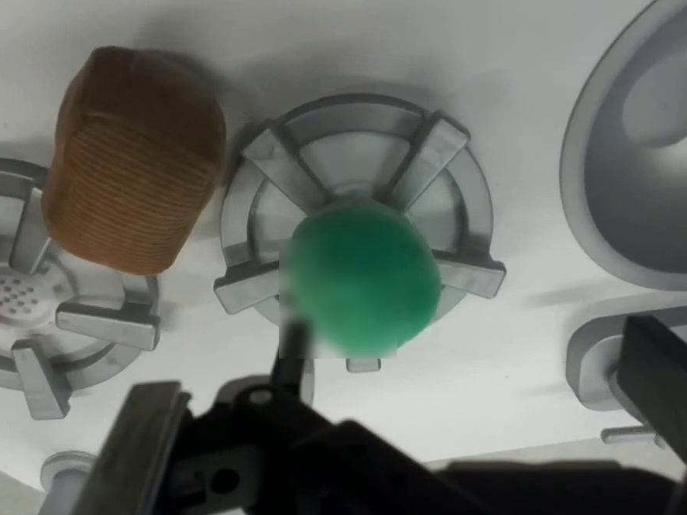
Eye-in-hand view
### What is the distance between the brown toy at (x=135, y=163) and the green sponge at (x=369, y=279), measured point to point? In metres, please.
0.089

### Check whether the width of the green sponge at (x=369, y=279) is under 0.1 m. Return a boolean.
true

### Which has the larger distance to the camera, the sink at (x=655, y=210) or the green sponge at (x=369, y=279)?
sink

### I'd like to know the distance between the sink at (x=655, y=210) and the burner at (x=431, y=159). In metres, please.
0.123

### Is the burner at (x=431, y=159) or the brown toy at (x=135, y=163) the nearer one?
brown toy

